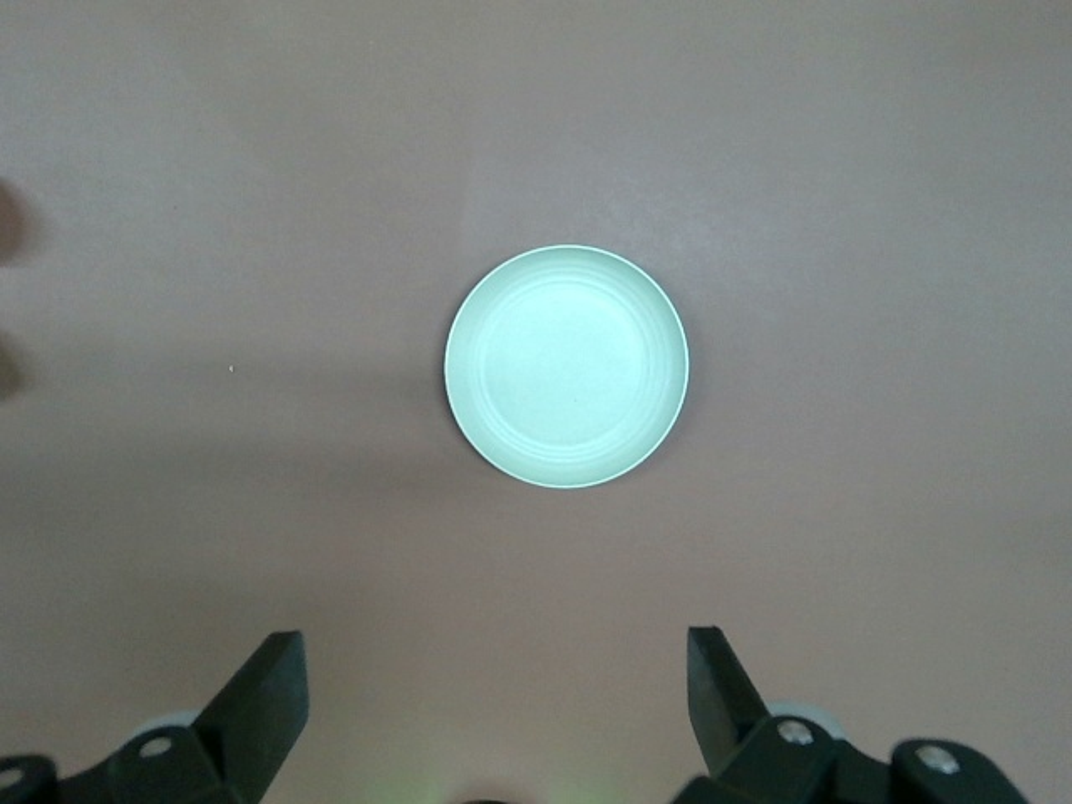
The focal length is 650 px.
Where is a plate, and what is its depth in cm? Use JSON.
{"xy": [566, 350], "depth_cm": 61.0}
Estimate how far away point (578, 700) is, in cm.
68.1
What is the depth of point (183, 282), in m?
0.597
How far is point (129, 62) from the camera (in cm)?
56.2
